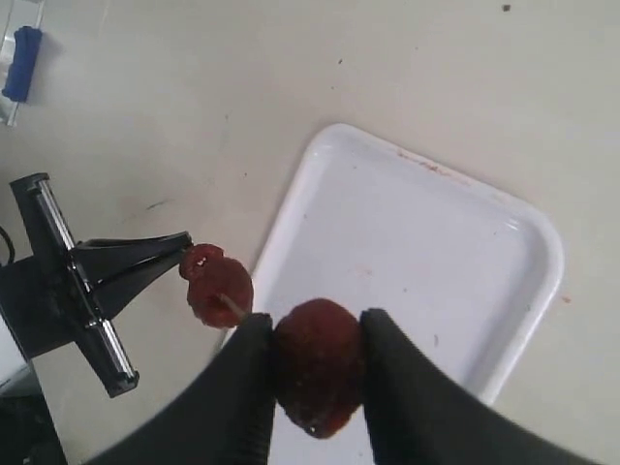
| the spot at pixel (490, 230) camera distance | 25 centimeters |
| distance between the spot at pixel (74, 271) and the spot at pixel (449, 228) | 22 centimeters |
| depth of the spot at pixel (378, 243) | 30 centimeters |
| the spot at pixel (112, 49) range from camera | 71 centimeters |
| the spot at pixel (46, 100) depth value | 93 centimeters |
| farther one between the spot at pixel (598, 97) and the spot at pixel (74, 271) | the spot at pixel (74, 271) |
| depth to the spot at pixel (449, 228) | 27 centimeters |
